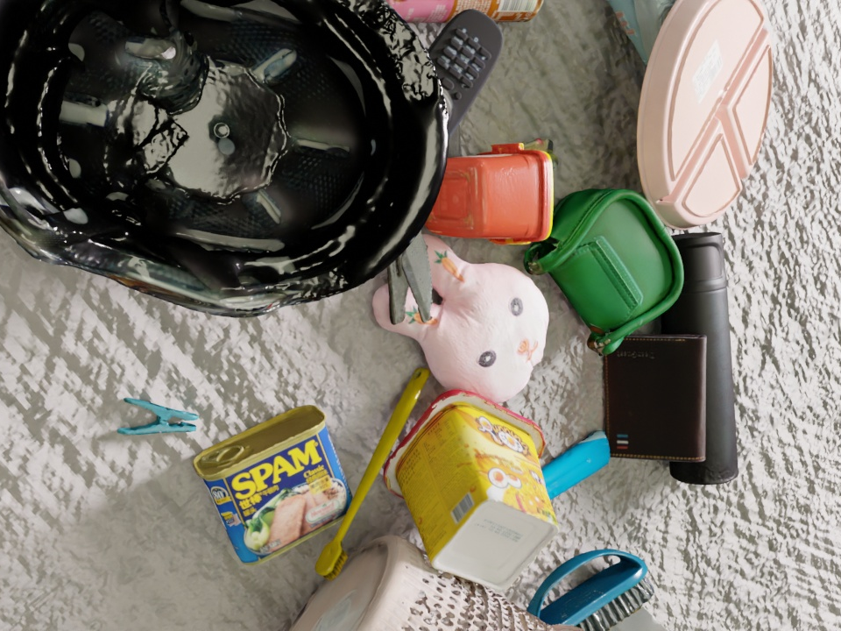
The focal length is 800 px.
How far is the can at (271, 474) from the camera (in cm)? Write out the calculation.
Opposite edges: (217, 512), (337, 456)
Real span across the line of sight ≈ 10.2 cm
Span in the image = √((337 − 217)² + (512 − 456)²) = 132 px
Distance = focal length × real span ÷ span in the image = 800 × 10.2 ÷ 132 = 61.8 cm
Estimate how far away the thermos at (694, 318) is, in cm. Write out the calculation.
Opposite edges: (689, 234), (705, 484)
Real span across the line of sight ≈ 25.0 cm
Span in the image = √((705 − 689)² + (484 − 234)²) = 251 px
Distance = focal length × real span ÷ span in the image = 800 × 25.0 ÷ 251 = 79.7 cm
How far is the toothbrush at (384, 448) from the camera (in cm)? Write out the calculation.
Opposite edges: (426, 369), (323, 577)
Real span across the line of sight ≈ 18.5 cm
Span in the image = √((426 − 323)² + (577 − 369)²) = 232 px
Distance = focal length × real span ÷ span in the image = 800 × 18.5 ÷ 232 = 63.8 cm
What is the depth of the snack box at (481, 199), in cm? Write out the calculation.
Opposite edges: (425, 223), (552, 223)
Real span across the line of sight ≈ 10.2 cm
Span in the image = 552 − 425 = 127 px
Distance = focal length × real span ÷ span in the image = 800 × 10.2 ÷ 127 = 64.3 cm
